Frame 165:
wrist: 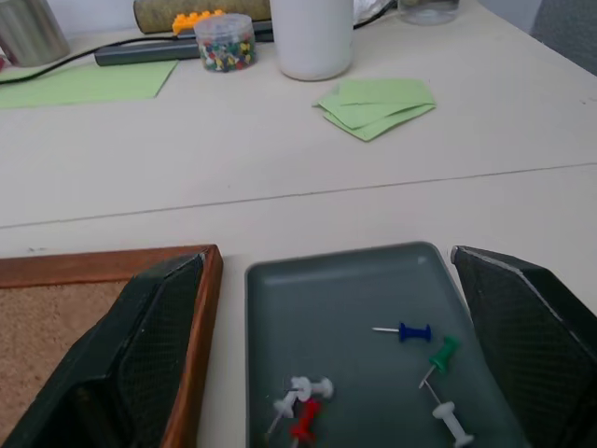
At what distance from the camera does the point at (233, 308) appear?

18.4cm

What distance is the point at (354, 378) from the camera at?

15.3cm

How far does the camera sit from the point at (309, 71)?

36.1cm

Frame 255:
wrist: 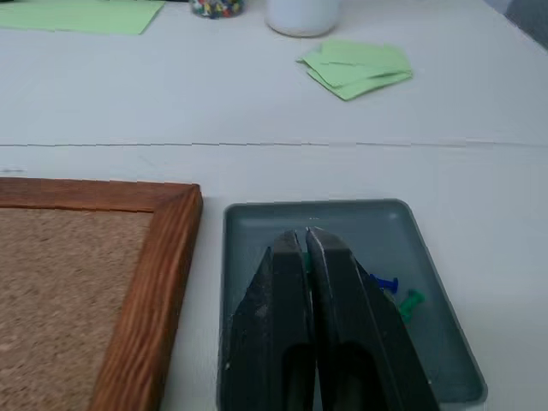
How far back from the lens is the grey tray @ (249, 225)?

17.2cm

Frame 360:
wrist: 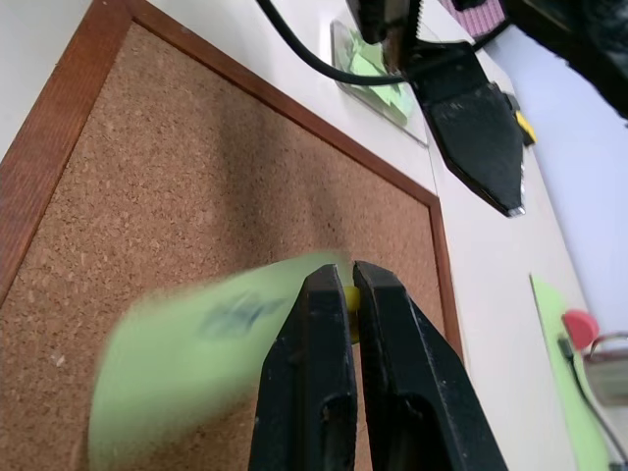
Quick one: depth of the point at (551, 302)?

49.3cm

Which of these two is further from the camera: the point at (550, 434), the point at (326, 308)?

the point at (550, 434)

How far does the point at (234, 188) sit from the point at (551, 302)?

47.0cm

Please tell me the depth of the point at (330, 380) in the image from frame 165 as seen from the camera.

15.2cm

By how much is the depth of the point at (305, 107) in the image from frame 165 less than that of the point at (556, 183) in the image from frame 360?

35.2cm

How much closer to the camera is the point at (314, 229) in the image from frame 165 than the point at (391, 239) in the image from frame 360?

6.0cm

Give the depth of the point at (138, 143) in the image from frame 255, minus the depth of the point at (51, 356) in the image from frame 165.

6.6cm

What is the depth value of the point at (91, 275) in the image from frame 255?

14.3cm

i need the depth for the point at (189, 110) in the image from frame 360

20.0cm

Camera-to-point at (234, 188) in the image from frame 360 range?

20.0cm

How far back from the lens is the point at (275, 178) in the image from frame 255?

20.6cm

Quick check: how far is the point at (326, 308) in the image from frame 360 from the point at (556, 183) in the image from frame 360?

76.0cm

